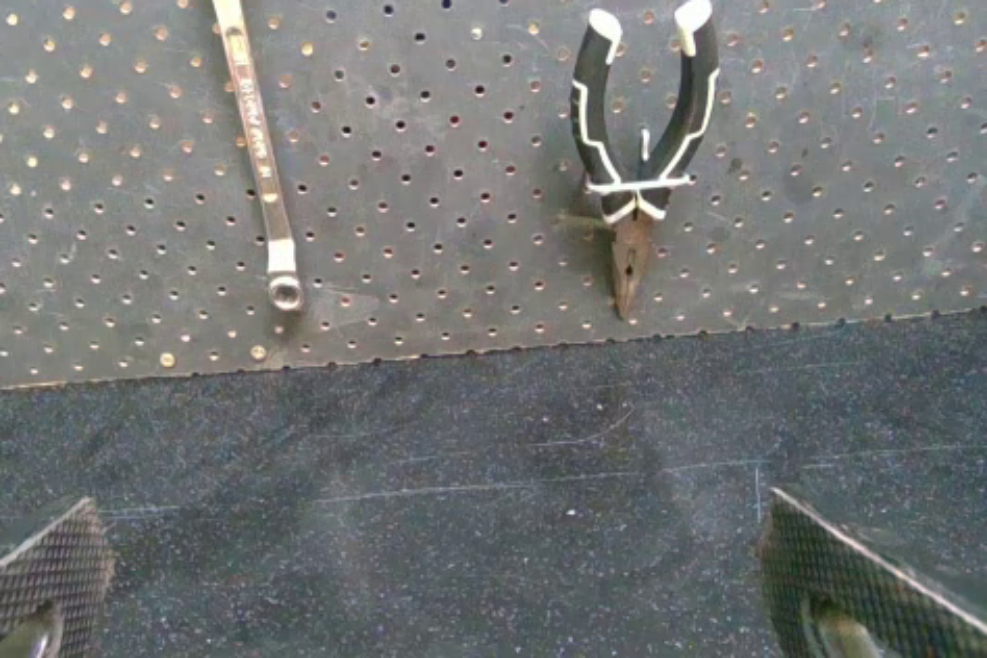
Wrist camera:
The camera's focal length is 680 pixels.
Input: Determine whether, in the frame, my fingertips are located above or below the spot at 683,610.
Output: Above
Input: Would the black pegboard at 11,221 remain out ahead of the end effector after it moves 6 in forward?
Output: Yes
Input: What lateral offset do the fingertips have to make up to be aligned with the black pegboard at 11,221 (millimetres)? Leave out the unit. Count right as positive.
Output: -222
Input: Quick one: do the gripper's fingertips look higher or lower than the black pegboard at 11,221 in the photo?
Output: Lower
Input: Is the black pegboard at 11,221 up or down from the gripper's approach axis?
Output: down
